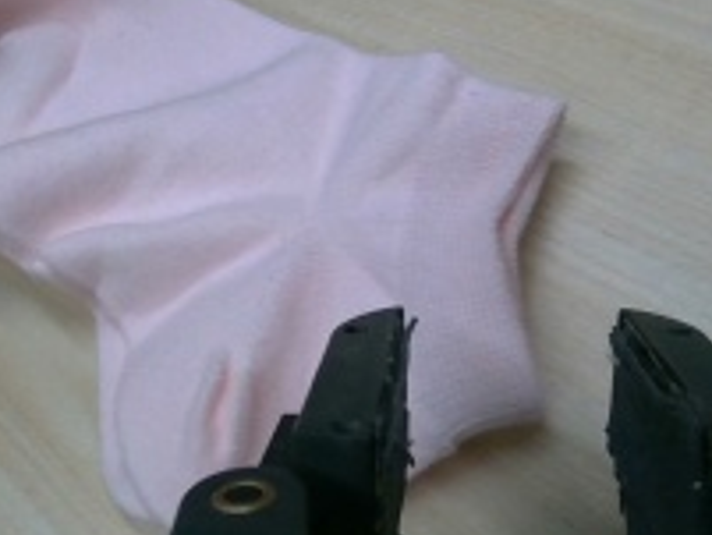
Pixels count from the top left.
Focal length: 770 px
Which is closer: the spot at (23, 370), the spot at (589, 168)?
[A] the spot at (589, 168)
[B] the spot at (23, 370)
[A]
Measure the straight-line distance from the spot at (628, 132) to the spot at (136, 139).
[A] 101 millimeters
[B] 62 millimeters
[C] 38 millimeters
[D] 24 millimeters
[A]
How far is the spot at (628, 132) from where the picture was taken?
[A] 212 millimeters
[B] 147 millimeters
[B]
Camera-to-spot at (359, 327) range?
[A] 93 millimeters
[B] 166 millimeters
[A]
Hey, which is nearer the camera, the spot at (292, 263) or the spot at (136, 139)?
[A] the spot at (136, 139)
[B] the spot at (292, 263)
[B]
